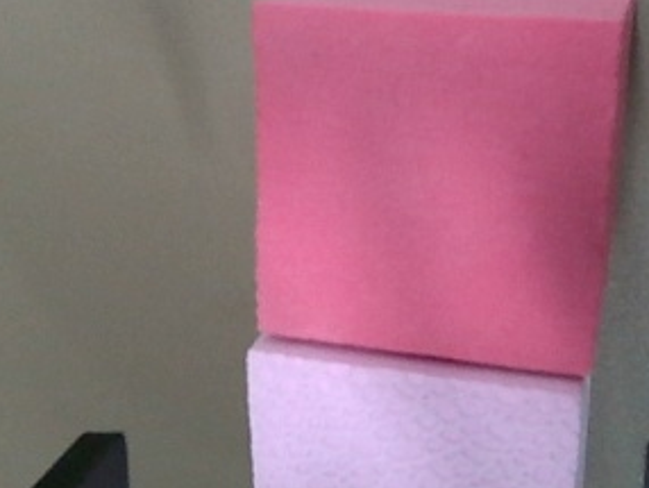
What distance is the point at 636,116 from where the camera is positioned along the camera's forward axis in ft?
0.602

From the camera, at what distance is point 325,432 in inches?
6.41

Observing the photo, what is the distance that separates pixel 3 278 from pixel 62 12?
0.079 metres

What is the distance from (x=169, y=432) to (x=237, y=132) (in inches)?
3.60

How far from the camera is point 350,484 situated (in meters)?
0.165

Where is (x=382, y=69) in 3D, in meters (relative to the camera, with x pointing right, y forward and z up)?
(0.009, 0.138, 0.028)

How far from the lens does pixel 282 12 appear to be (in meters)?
0.140

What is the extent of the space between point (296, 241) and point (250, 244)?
76 millimetres

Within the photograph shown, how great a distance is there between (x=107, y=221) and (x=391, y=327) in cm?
11.2

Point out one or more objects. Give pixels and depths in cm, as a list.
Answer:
- red cube (441, 164): 14.0 cm

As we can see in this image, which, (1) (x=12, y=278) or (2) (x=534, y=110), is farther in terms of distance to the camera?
(1) (x=12, y=278)

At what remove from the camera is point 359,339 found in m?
0.157

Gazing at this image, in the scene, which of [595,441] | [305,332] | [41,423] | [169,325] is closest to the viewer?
[305,332]

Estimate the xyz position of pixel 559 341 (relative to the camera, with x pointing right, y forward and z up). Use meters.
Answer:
(0.039, 0.144, -0.016)

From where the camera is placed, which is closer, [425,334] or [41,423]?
[425,334]

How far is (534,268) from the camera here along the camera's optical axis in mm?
141

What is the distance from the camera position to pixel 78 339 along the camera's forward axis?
25.8cm

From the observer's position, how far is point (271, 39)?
0.467 feet
